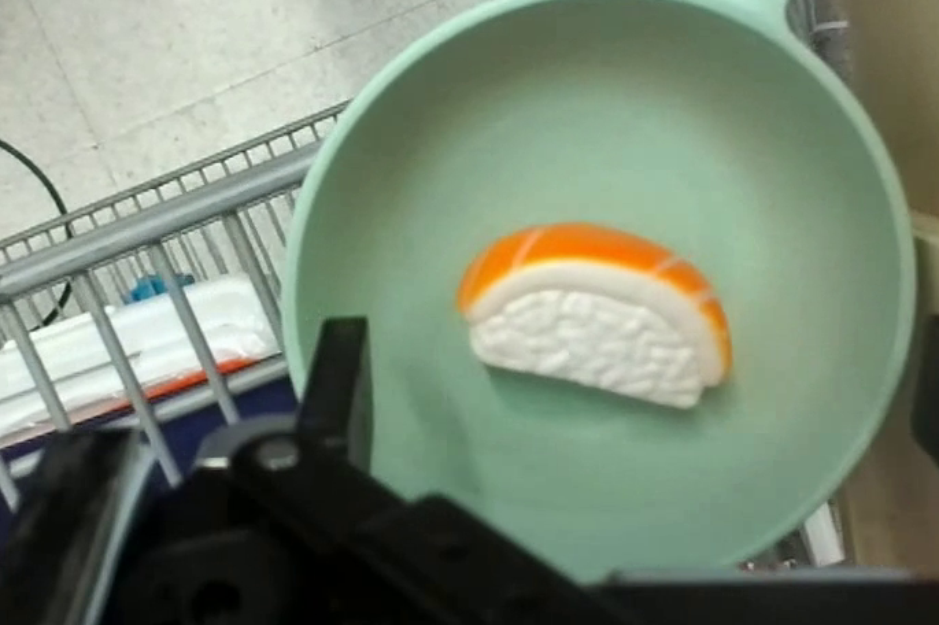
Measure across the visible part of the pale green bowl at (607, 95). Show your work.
Physical size: about 11.4 cm
Edges: (440, 24), (820, 505)
Apparent size = sqrt((820 - 440)^2 + (505 - 24)^2) = 613 px
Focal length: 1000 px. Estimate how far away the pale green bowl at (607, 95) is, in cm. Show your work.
Distance from the camera = focal length * physical size / apparent size = 1000 * 11.4 / 613 = 18.6 cm
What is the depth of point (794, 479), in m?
0.192
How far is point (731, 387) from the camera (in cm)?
20.6
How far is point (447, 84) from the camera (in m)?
0.194
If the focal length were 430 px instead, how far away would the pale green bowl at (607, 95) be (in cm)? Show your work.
Distance from the camera = focal length * physical size / apparent size = 430 * 11.4 / 613 = 8.0 cm
